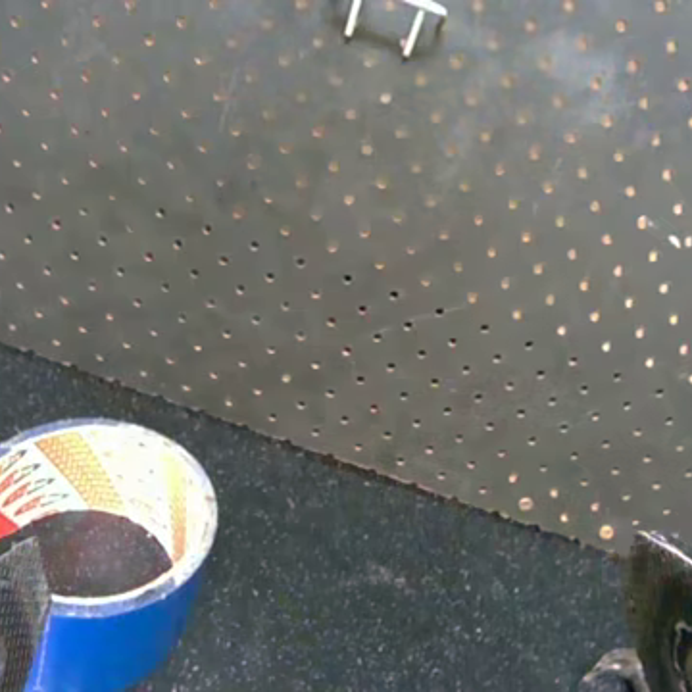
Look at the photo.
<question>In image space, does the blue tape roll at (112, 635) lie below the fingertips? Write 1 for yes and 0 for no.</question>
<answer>1</answer>
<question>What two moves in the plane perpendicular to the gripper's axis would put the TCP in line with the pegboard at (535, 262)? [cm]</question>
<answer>right 9.5; down 3.6</answer>
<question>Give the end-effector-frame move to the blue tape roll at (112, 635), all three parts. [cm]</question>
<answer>left 7.2; down 9.9; forward 5.8</answer>
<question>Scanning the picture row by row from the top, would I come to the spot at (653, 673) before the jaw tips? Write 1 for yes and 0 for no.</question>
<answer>0</answer>
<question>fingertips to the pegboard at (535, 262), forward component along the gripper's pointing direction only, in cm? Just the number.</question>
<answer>22.8</answer>
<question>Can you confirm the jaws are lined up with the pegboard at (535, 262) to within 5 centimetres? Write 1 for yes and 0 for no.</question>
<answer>0</answer>
